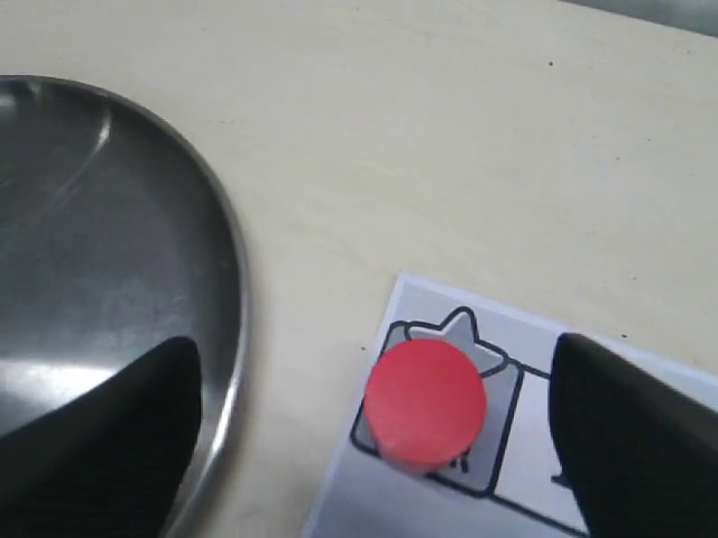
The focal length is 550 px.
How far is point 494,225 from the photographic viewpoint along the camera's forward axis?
24.3 centimetres

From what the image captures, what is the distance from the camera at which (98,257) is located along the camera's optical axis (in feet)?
0.792

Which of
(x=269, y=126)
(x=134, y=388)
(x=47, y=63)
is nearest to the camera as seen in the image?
(x=134, y=388)

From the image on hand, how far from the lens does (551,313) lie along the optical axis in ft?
0.731

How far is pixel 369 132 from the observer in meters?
0.270

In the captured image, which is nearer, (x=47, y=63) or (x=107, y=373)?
(x=107, y=373)

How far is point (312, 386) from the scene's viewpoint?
0.214m

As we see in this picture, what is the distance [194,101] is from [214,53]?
3.4 centimetres

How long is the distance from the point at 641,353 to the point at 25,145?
28.7cm

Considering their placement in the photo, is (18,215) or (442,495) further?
(18,215)

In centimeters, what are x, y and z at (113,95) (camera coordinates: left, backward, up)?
(11.8, -26.9, 7.3)

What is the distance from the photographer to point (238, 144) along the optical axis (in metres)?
0.270

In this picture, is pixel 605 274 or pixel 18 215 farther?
pixel 18 215

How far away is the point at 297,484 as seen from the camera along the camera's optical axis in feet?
0.651

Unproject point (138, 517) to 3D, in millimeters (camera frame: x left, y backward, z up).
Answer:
(36, -92, -45)

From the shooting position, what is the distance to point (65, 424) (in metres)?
0.079

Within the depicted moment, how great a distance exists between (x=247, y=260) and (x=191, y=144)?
6.2cm

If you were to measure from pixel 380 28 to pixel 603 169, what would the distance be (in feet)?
0.453

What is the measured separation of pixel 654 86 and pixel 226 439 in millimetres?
255

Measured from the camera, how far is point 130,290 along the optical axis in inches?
9.18

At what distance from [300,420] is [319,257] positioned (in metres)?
0.069

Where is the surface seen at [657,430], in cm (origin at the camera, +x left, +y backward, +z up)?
(-4.4, -8.1, -2.7)

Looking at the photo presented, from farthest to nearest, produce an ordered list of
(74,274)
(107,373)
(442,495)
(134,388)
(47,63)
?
(47,63)
(74,274)
(107,373)
(442,495)
(134,388)
